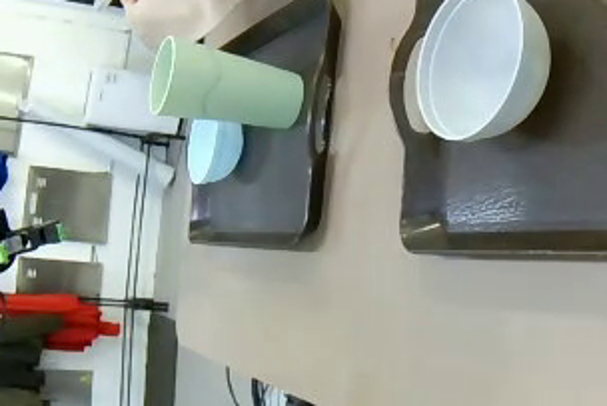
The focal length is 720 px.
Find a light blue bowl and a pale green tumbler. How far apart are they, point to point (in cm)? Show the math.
Light blue bowl: pixel (214, 147), depth ≈ 88.5 cm
Pale green tumbler: pixel (196, 81), depth ≈ 70.7 cm
Offset in the image plane ≈ 4.6 cm
Depth offset = 88.5 - 70.7 = 17.8 cm
Distance = √(offset in the image plane² + depth offset²) = √(4.6² + 17.8²) = 18.4 cm
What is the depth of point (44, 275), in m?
3.93
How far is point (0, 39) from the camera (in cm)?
353.1
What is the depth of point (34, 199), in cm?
384.0
